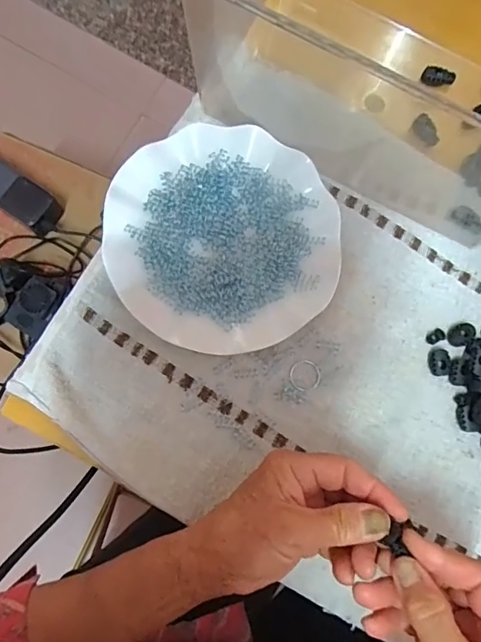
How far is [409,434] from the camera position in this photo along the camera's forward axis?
0.376m

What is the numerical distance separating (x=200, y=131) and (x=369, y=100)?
0.521ft

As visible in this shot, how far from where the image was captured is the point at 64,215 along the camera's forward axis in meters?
0.667

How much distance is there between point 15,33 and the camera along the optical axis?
112.5 centimetres

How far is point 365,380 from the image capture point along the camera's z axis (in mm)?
379

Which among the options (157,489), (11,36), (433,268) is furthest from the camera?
(11,36)

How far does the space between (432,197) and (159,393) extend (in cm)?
28.5

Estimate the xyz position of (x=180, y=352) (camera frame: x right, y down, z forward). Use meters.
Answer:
(-0.047, 0.025, 0.367)

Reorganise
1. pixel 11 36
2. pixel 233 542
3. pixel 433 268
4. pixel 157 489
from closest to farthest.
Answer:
1. pixel 233 542
2. pixel 157 489
3. pixel 433 268
4. pixel 11 36

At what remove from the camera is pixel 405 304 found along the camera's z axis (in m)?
0.391

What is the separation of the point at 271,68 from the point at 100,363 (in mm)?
299

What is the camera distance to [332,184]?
1.312 feet

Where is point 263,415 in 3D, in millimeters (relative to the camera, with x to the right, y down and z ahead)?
(18, 75, 368)

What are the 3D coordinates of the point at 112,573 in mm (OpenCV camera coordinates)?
(-84, 167, 306)

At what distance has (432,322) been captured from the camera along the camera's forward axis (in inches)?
15.38

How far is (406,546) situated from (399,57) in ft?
1.364

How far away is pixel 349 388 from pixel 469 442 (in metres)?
0.108

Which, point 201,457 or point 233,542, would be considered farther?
point 201,457

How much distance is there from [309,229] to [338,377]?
4.85 inches

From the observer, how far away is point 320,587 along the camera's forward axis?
350 mm

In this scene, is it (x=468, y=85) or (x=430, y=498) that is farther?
(x=468, y=85)

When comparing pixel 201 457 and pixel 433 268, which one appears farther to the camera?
pixel 433 268

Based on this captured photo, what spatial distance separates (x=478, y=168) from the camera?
0.411 metres
